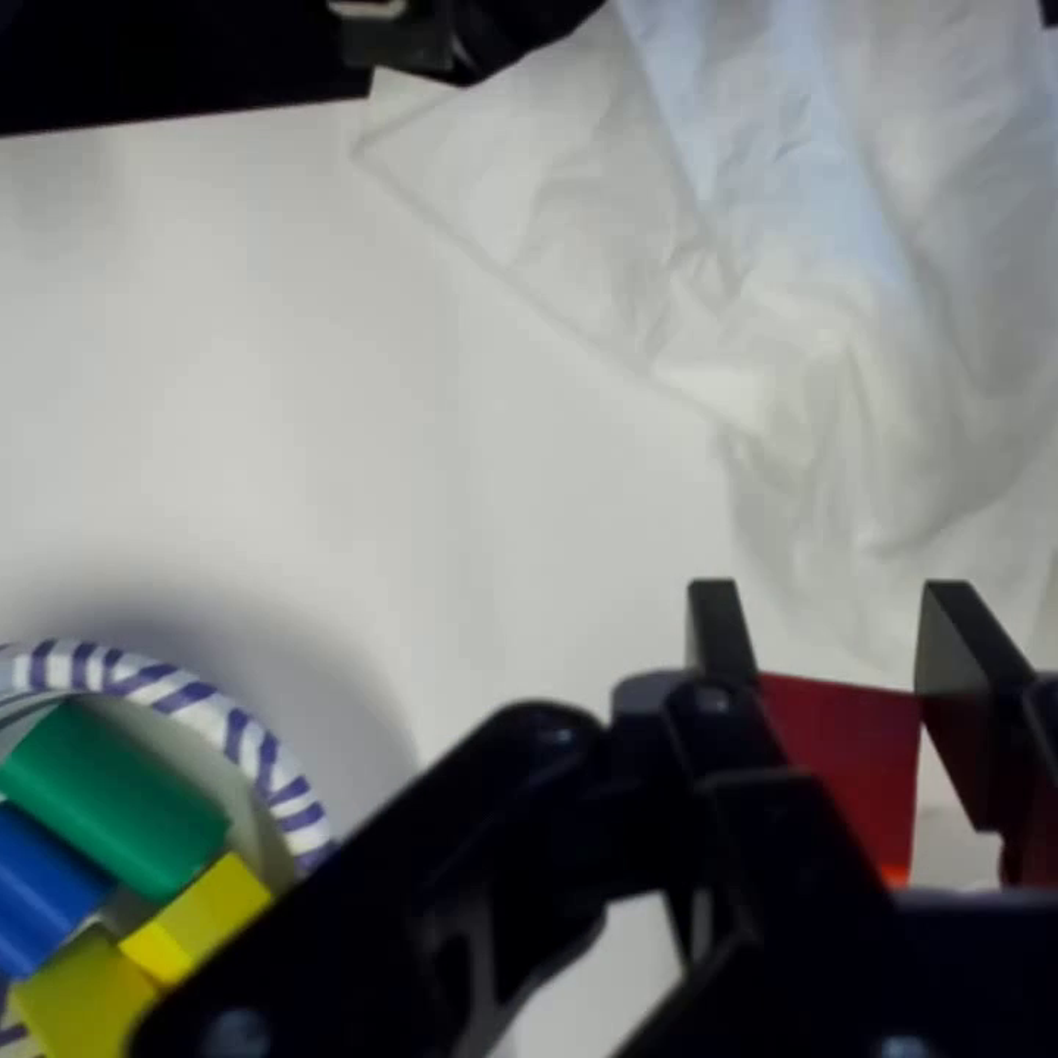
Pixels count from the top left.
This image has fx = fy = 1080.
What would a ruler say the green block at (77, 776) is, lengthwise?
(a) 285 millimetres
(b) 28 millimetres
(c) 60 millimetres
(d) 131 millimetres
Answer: (c)
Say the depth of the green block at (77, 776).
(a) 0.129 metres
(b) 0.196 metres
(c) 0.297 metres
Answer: (c)
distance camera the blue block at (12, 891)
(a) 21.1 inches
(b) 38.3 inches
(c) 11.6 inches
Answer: (c)
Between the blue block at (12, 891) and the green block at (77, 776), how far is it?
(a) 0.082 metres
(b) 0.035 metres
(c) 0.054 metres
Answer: (b)
